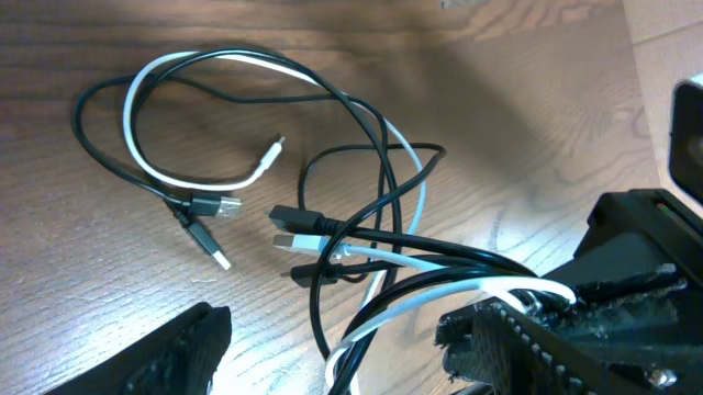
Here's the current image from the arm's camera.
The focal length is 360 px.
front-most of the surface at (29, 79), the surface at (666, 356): The surface at (666, 356).
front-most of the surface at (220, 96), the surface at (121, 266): The surface at (121, 266).
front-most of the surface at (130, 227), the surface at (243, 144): The surface at (130, 227).
